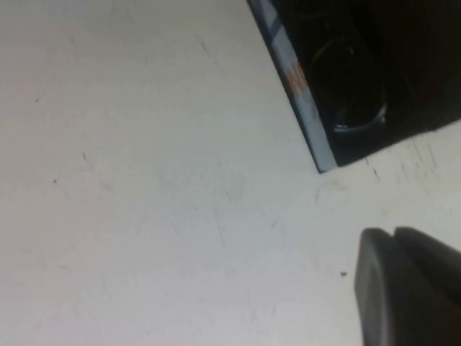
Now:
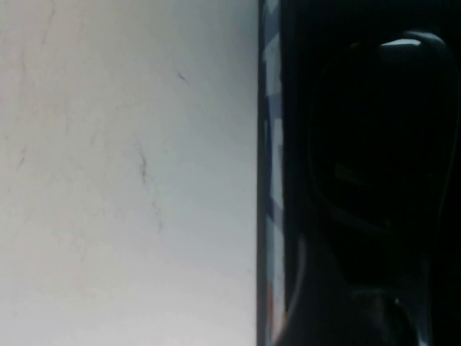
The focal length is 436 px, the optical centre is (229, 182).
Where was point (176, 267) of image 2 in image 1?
[233, 95]
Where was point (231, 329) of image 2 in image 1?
[274, 119]
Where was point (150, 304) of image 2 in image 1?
[227, 120]
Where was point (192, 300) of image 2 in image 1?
[248, 110]
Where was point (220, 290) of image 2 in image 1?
[260, 100]
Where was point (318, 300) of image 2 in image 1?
on the gripper
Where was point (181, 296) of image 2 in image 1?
[242, 110]
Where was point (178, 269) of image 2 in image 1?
[235, 97]
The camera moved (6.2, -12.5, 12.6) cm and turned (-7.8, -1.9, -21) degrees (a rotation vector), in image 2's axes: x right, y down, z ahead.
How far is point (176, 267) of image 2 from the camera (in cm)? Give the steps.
In image 1: (233, 95)
Lens distortion: small
With the camera's turn undone = (233, 95) rotated by (7.8, 1.9, 21) degrees = (291, 43)
Shift in y = 43 - 267 = -224 px
Pixels from centre = 43 - 182 = -139 px
Depth = (focal length * move down - pixels from centre * move ahead) / shift = (436 * (-12.5) - (-139) * 12.6) / (-224) = (-5450 - (-1751.4)) / (-224) = -3698.6 / (-224) = 16.5 cm
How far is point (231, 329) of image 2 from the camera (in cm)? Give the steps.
In image 1: (274, 119)
Lens distortion: small
With the camera's turn undone = (274, 119) rotated by (7.8, 1.9, 21) degrees = (321, 82)
Shift in y = 82 - 329 = -247 px
Pixels from centre = 82 - 182 = -100 px
Depth = (focal length * move down - pixels from centre * move ahead) / shift = (436 * (-12.5) - (-100) * 12.6) / (-247) = (-5450 - (-1260)) / (-247) = -4190 / (-247) = 17.0 cm
